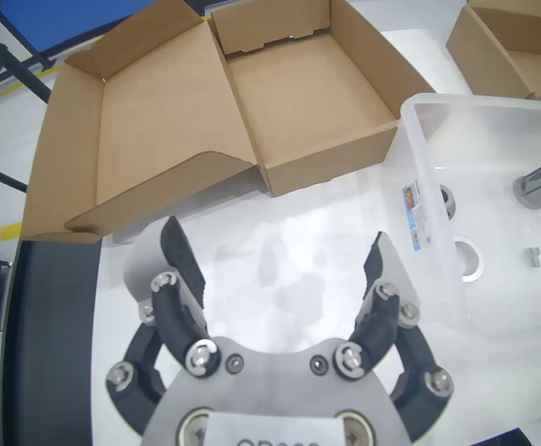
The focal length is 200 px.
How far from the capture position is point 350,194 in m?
0.238

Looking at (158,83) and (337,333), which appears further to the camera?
(158,83)

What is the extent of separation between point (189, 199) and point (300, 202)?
0.462ft

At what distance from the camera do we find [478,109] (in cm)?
16.2

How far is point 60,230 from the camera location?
19.3cm

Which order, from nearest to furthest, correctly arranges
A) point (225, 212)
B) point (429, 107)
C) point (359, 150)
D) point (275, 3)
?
point (429, 107) < point (359, 150) < point (225, 212) < point (275, 3)

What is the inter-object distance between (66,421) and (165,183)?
0.324 m

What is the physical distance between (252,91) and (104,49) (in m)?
0.232

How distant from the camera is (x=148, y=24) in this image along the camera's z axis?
273 millimetres

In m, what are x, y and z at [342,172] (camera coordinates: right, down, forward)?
(0.090, -0.062, 0.238)

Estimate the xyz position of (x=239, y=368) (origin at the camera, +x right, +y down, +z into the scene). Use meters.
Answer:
(-0.008, 0.044, 0.060)

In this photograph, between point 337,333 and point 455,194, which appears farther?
point 455,194

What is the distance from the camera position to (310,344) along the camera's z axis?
0.197 m

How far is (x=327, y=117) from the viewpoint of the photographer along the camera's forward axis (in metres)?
0.278

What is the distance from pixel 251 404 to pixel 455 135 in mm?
278

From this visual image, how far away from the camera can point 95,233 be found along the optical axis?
7.64 inches

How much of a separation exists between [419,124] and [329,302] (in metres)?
0.180

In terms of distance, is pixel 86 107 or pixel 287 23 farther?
pixel 287 23

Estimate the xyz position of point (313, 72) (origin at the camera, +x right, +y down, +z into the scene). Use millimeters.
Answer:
(75, -241, 310)

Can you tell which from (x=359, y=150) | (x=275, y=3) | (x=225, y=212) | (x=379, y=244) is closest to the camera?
(x=379, y=244)

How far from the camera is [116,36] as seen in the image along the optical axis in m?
0.270

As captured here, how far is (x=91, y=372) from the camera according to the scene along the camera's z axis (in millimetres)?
215

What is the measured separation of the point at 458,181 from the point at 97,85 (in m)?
0.529
